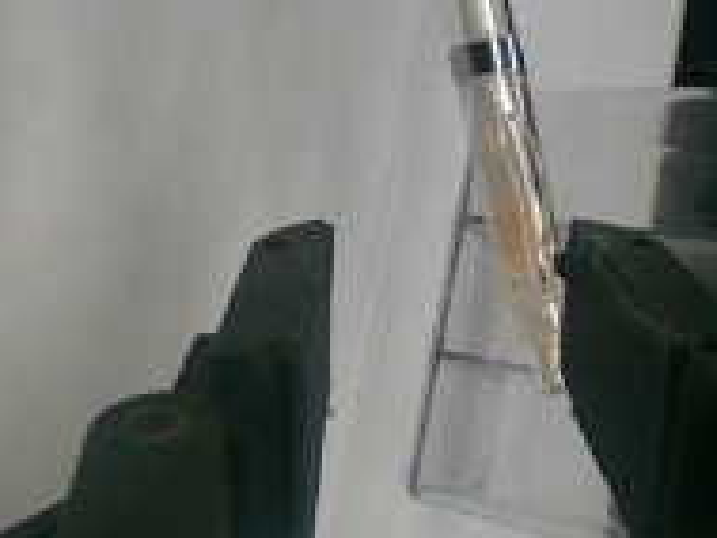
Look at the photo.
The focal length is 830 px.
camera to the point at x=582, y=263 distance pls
9.5 cm
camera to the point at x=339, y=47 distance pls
19.1 cm
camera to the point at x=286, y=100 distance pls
17.7 cm
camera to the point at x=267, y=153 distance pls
17.3 cm
